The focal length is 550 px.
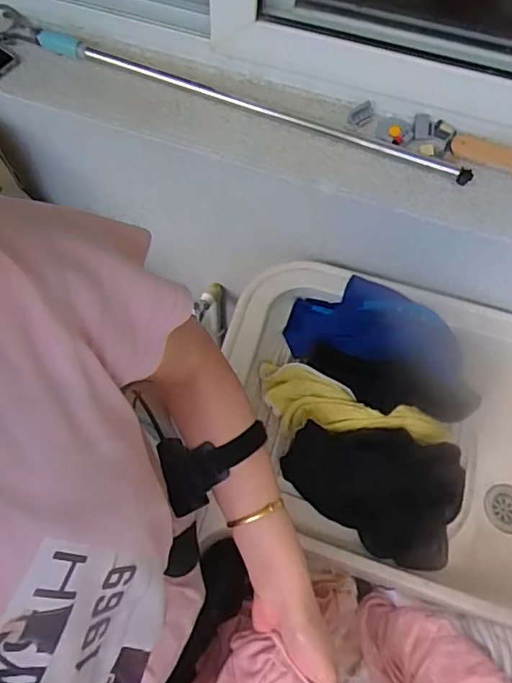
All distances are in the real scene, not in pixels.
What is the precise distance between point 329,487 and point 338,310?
232 millimetres

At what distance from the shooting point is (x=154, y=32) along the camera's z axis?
0.697m

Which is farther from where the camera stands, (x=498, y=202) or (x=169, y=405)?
(x=498, y=202)

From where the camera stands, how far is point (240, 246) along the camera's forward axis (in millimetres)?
798

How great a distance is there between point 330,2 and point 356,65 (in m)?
0.085

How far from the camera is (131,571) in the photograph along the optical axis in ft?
1.117

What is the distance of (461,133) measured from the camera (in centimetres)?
68.8

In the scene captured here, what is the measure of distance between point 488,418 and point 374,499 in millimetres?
220

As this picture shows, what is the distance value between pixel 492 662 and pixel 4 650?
0.613m

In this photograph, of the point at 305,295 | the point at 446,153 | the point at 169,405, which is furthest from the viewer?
the point at 305,295

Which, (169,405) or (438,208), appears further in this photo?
(438,208)

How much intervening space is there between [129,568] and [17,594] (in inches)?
3.26

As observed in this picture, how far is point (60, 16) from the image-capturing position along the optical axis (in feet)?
2.360

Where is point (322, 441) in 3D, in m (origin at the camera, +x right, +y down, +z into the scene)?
(0.082, 0.122, 0.702)

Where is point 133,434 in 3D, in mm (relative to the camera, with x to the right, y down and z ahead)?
(-80, 60, 360)

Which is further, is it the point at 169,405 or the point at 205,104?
the point at 205,104

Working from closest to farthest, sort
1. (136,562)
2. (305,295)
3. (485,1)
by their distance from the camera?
(136,562) < (305,295) < (485,1)

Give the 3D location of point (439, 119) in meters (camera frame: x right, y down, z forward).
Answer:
(0.235, -0.285, 0.687)

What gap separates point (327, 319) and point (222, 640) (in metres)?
0.414

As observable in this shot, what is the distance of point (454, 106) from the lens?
0.665 meters

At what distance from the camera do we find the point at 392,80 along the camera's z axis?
65.2 centimetres

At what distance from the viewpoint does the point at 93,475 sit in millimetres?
305

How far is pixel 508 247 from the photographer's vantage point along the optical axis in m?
0.664
